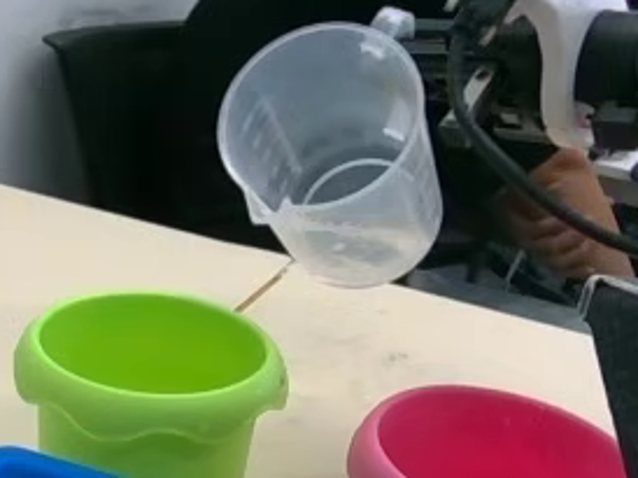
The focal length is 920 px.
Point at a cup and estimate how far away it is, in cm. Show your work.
Position in the image: (336, 150)
Endpoints: (305, 29), (350, 288)
Size in pixels = √((350 - 305)² + (288 - 29)²) = 263 px
Real size ≈ 12.4 cm
Depth = focal length · real size / size in pixels = 920 · 12.4 / 263 = 43.4 cm
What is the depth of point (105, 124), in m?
1.03
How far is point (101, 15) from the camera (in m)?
1.12
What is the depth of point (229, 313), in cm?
40.8
